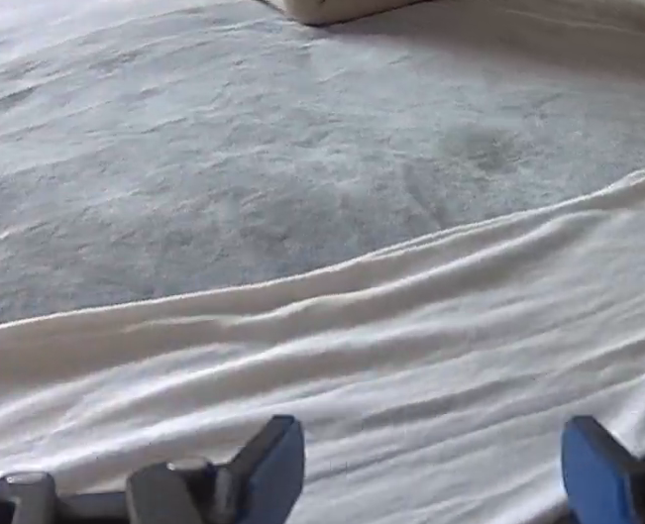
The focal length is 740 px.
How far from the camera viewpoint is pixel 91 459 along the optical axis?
7.81 inches

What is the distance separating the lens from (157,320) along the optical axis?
246 mm

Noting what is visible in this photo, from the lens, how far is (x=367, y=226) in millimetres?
291

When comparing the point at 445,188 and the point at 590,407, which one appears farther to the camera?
the point at 445,188

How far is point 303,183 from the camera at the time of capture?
0.320 metres

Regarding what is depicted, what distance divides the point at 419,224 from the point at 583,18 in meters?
0.316

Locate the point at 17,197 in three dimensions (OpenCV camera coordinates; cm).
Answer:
(-14.4, -2.9, 32.7)

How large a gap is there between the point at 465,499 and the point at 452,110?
24.9 cm

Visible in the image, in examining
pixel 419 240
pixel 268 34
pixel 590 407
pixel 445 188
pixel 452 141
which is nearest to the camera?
pixel 590 407

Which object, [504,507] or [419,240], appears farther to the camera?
[419,240]

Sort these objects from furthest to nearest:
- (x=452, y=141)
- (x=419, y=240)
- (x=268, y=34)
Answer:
1. (x=268, y=34)
2. (x=452, y=141)
3. (x=419, y=240)

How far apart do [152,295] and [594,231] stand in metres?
0.171

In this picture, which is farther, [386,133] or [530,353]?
[386,133]

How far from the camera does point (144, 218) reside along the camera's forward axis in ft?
1.005

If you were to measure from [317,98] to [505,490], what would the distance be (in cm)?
26.9

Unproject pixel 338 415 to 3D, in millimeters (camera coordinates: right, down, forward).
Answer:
(4, 44, 210)

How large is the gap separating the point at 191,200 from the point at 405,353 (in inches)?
5.13

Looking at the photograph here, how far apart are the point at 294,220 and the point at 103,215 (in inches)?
3.31

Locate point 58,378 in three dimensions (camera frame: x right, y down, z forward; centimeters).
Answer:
(-8.7, 3.8, 22.9)

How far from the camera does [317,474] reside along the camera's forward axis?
194 millimetres

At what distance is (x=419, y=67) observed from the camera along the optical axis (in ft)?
1.428

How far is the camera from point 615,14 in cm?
51.4

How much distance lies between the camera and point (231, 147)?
35.6cm
